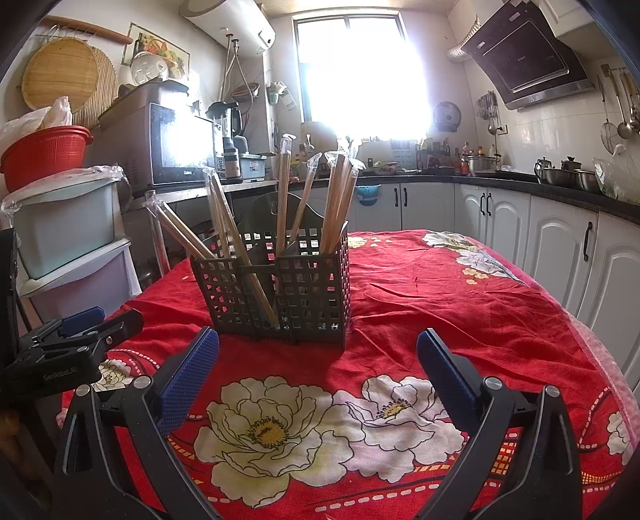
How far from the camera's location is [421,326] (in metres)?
0.25

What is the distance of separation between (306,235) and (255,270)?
80 millimetres

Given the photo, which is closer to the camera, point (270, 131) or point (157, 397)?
point (157, 397)

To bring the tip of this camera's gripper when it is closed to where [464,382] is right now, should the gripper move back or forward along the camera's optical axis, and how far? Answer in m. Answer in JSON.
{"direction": "back", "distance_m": 0.062}

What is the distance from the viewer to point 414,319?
0.26 m

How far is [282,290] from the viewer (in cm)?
24.9

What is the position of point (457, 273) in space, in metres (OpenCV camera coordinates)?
(0.236, 0.017, 0.369)

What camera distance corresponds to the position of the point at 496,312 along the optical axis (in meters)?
0.23

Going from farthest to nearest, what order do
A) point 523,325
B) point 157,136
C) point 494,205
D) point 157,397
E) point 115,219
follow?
point 494,205 → point 157,136 → point 115,219 → point 523,325 → point 157,397

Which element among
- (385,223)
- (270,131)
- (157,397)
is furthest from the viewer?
(270,131)

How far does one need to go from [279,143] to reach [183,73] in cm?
112.9

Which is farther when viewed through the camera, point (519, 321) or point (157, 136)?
point (157, 136)

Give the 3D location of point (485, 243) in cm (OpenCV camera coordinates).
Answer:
(95.9, -11.5, 117.0)

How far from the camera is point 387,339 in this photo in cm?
24.3

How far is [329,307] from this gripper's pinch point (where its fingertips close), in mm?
115

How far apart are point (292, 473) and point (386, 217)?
5.361 feet

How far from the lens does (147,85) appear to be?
1.498 feet

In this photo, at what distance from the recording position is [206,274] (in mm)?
268

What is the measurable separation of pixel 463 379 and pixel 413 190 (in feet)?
5.46

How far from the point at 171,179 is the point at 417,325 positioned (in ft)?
2.43

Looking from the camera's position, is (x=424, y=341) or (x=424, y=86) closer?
(x=424, y=341)

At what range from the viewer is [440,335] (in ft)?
0.76

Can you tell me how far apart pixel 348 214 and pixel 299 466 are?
1.60 metres

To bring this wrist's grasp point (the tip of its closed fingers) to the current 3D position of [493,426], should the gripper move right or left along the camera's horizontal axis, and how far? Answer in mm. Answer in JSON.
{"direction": "right", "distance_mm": 46}

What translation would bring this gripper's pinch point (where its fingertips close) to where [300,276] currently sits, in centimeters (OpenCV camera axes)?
(-1.8, -2.4, 10.8)

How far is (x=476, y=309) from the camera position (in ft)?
0.81

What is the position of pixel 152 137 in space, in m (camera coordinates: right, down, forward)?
(-0.464, -0.354, 0.506)
